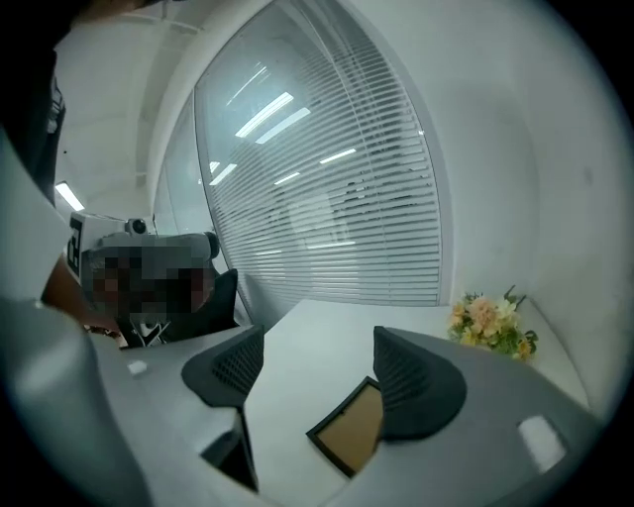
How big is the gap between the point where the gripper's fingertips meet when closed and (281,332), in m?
0.431

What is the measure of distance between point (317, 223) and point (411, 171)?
0.339 meters

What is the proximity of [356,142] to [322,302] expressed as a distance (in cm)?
58.3

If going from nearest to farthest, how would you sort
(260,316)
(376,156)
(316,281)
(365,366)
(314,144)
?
(365,366) < (376,156) < (314,144) < (316,281) < (260,316)

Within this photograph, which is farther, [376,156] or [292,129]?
[292,129]

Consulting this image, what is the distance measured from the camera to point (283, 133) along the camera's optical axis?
1.572 ft

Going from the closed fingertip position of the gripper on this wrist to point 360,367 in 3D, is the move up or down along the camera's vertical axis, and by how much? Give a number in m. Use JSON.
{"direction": "down", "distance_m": 0.203}

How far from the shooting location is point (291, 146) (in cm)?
48.2

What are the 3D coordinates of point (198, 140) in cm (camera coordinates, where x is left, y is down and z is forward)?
(90.9, -85.5, 79.7)

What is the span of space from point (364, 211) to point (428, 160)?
0.756 ft

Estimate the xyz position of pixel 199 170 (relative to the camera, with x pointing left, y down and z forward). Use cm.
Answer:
(89.8, -61.9, 87.9)

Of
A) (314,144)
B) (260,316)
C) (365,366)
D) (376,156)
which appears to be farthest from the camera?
(260,316)

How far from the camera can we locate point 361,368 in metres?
0.273

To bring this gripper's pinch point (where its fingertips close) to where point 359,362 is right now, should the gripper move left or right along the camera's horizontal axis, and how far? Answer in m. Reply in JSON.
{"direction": "right", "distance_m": 0.101}

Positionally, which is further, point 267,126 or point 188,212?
point 188,212

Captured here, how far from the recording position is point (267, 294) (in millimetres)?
836

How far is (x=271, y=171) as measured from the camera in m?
0.559

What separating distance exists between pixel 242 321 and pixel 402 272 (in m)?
1.244

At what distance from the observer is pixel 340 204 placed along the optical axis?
469 mm

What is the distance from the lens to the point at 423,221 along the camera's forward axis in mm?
362

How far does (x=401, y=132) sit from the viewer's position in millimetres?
315

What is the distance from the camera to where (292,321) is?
0.510 meters

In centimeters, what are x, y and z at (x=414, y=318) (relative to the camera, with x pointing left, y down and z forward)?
(-27.7, 19.0, 36.5)

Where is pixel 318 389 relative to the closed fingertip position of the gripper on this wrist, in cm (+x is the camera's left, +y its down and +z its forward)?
(-0.8, 23.2, 13.9)

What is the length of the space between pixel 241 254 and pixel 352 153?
798 mm

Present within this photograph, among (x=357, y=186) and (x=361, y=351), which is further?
(x=357, y=186)

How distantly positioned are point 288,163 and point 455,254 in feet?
2.037
